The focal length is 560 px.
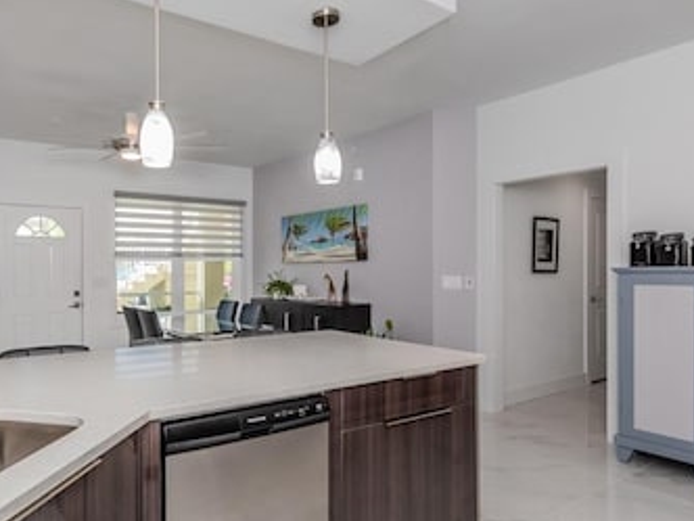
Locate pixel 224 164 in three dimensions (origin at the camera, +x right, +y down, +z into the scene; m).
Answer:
(-1.56, -1.20, 6.82)

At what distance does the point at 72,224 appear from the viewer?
565cm

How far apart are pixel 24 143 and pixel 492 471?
5.12m

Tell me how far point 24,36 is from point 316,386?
2.61 m

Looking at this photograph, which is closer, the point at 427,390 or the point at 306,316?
the point at 427,390

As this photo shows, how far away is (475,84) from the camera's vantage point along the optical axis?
4228mm

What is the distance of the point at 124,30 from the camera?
9.56ft

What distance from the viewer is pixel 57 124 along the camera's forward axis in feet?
15.6

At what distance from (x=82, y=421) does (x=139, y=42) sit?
246 cm

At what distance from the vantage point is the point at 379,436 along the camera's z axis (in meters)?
2.01

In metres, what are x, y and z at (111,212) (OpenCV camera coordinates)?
(-2.63, -0.53, 5.91)

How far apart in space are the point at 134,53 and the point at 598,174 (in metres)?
4.56

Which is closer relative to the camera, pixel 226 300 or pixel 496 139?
pixel 496 139

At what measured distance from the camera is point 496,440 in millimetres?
4026

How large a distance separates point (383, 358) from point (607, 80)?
2.82 metres

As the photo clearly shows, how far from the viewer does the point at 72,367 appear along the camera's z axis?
6.63 ft

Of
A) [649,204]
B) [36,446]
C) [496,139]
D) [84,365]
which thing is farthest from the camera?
[496,139]

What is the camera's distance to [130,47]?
3139 millimetres

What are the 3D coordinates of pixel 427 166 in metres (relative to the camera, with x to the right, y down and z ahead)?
(0.67, -0.82, 5.03)

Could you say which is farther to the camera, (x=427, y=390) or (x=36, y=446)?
(x=427, y=390)

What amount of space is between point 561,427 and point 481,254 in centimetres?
143

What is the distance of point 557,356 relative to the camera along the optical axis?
18.1 feet

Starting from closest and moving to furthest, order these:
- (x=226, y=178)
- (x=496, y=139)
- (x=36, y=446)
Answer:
(x=36, y=446), (x=496, y=139), (x=226, y=178)
